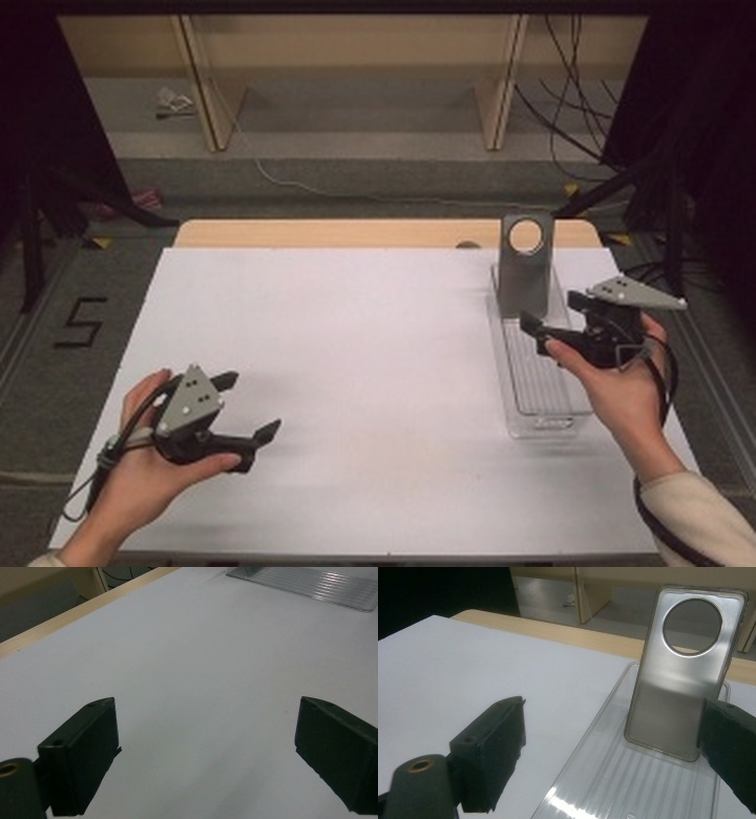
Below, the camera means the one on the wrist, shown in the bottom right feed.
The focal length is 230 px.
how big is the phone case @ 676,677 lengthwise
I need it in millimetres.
Roughly 166 millimetres at its longest.
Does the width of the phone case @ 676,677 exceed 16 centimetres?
No
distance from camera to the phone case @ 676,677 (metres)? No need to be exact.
I'd say 0.23 metres.
